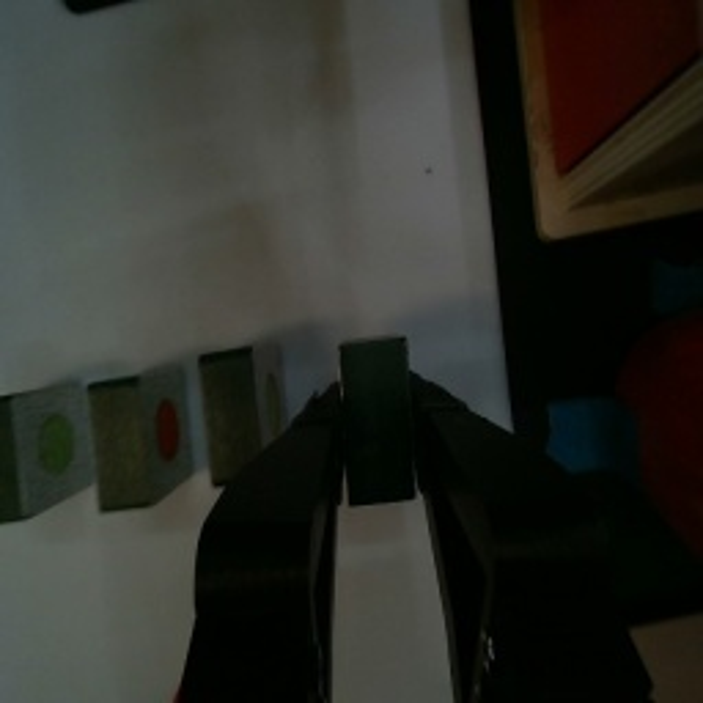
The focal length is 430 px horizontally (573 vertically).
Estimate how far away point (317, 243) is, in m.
0.185
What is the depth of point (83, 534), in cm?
19.5
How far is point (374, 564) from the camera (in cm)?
18.5
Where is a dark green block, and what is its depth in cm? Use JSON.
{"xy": [377, 407], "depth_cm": 11.5}
